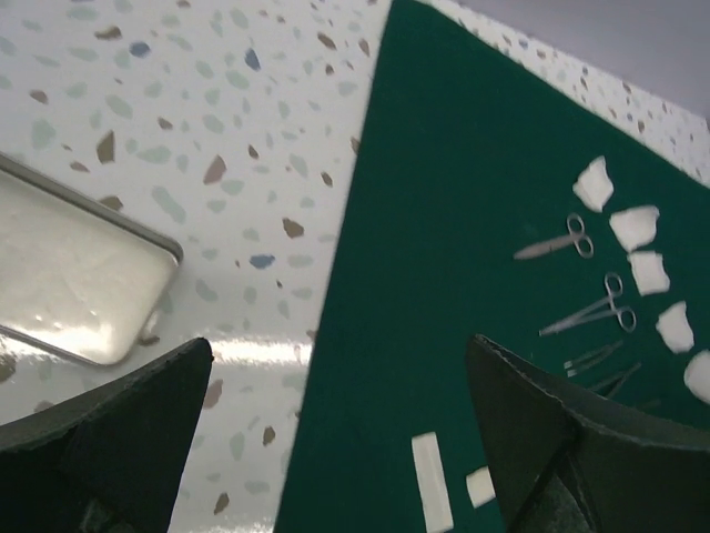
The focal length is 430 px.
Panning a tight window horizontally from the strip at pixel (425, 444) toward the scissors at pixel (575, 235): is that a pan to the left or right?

Right.

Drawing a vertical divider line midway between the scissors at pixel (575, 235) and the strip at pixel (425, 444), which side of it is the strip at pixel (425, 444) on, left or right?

Left.

